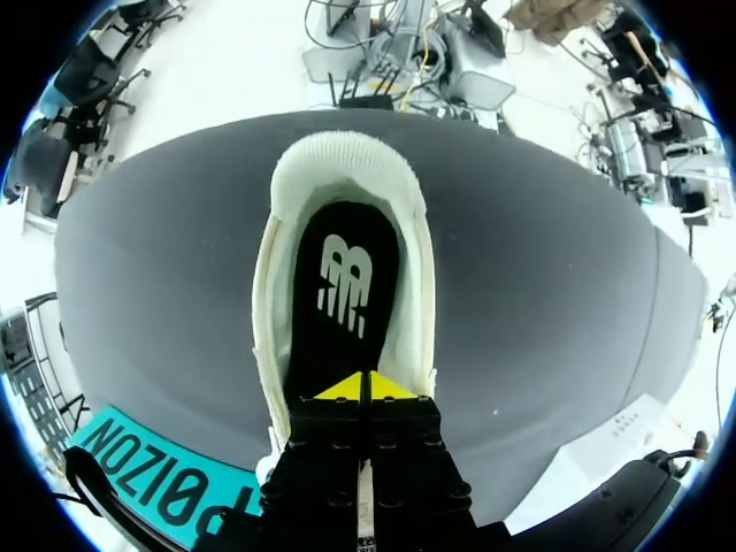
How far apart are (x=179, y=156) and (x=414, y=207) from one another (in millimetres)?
236

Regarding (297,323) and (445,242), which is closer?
(297,323)

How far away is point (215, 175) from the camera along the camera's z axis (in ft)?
0.541

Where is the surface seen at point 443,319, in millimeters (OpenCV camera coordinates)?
(59, 29, 185)

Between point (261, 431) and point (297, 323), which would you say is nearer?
point (297, 323)

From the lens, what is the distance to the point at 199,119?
82.1cm

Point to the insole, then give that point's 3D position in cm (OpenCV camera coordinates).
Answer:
(346,299), at (-1.1, 0.9, 12.6)

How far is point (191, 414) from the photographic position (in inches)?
7.78

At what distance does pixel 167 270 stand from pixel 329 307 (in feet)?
0.597

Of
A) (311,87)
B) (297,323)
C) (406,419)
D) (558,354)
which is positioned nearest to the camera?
(406,419)

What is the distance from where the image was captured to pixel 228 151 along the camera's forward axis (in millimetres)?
162

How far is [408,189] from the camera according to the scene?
0.079 m

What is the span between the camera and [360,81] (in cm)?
69.5

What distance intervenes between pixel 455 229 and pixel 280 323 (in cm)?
14.1

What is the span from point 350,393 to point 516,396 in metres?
0.210

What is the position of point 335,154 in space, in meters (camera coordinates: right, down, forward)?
(-0.011, -0.043, 0.074)

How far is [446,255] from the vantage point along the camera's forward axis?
0.584 feet

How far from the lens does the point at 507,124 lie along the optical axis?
84.8cm
